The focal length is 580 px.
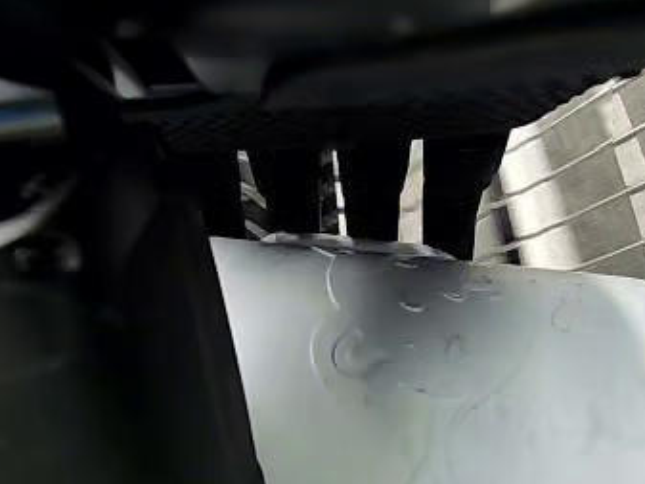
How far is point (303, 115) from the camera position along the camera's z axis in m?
0.072

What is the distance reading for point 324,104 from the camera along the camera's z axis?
2.51 inches

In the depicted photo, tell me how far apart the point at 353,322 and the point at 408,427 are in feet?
0.066

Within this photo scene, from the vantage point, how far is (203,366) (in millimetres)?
61

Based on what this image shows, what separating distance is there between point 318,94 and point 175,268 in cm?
2.3

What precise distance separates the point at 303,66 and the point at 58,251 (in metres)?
0.027

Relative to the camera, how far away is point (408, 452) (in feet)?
0.303

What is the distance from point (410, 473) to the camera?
0.300ft

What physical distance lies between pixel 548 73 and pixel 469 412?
5.8 cm

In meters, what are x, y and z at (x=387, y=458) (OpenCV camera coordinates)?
(0.011, 0.035, 0.092)

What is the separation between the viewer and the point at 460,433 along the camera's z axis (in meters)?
0.095

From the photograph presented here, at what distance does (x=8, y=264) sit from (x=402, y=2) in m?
0.037

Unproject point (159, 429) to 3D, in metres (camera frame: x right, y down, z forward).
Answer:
(-0.015, 0.017, 0.052)

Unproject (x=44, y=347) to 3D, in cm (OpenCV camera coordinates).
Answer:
(-2.2, 0.8, 4.5)

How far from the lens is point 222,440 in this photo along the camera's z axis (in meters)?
0.063

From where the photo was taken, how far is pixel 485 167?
0.409 feet

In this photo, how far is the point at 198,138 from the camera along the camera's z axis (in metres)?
0.079
